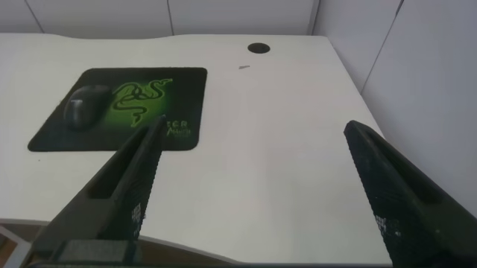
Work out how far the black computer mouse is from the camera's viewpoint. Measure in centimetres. The black computer mouse lies at roughly 42.4 cm from the camera.
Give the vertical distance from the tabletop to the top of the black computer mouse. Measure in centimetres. Measured up from the tabletop, the highest point of the black computer mouse is at 3.7 cm.
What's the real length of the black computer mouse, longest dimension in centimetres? Measured along its longest side, the black computer mouse is about 10.0 cm.
